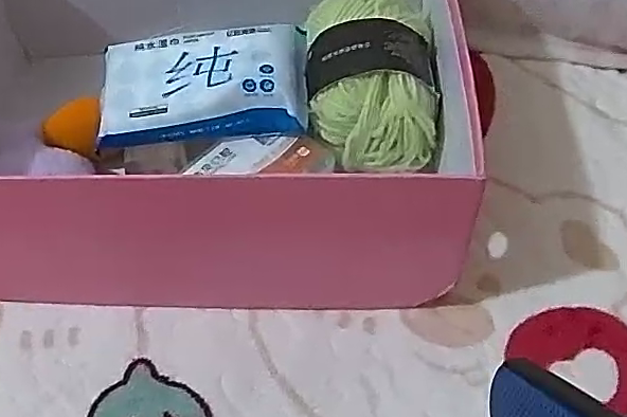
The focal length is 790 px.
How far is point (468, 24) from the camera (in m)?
0.52
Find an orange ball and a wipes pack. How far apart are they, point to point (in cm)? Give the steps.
Orange ball: at (73, 124), depth ≈ 45.8 cm
Wipes pack: at (200, 84), depth ≈ 43.7 cm
Difference in the image plane ≈ 7.9 cm
Depth difference = 45.8 - 43.7 = 2.1 cm
Distance = √(difference in the image plane² + depth difference²) = √(7.9² + 2.1²) = 8.2 cm
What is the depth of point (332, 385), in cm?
38.5
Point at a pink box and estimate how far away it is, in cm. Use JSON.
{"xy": [184, 235], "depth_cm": 36.6}
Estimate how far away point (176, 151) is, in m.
0.45
